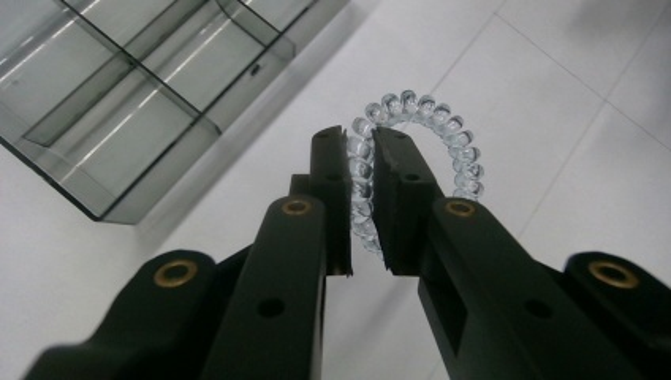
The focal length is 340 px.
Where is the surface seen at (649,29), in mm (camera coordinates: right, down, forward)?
(219, -113, 239)

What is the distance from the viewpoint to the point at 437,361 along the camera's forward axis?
181mm

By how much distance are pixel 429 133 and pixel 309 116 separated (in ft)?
0.236

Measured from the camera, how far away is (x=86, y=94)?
0.182 meters

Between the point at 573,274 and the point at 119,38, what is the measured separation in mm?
231

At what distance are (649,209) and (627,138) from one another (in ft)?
0.155

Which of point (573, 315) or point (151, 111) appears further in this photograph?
point (151, 111)

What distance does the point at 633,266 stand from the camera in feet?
0.212

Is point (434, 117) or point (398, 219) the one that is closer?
point (398, 219)

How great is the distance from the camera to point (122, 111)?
0.604ft

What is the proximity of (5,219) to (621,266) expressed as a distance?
0.792ft

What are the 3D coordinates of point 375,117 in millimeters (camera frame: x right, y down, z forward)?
(14, -25, 121)

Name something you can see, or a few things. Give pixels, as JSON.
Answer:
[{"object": "clear coil hair tie", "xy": [442, 138]}]

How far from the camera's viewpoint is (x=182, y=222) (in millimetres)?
178

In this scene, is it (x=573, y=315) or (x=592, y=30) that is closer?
(x=573, y=315)

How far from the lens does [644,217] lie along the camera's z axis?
21.3cm

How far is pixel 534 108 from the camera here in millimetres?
217

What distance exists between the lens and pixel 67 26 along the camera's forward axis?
0.189 meters
